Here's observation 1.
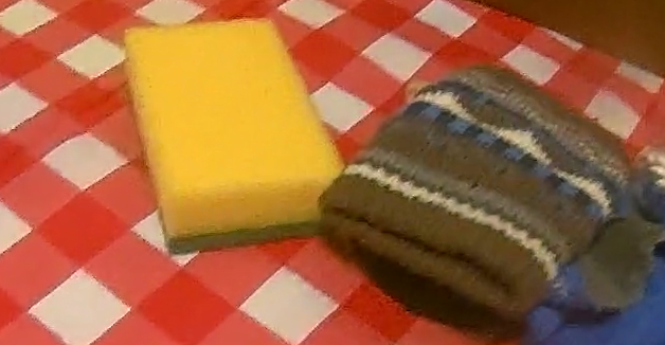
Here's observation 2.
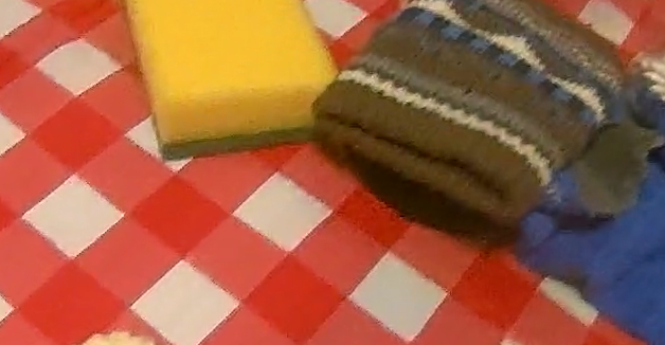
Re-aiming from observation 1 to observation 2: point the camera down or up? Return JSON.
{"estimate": "down"}

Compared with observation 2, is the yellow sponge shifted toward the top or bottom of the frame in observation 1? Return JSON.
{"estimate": "bottom"}

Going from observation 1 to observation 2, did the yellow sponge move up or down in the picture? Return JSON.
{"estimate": "up"}

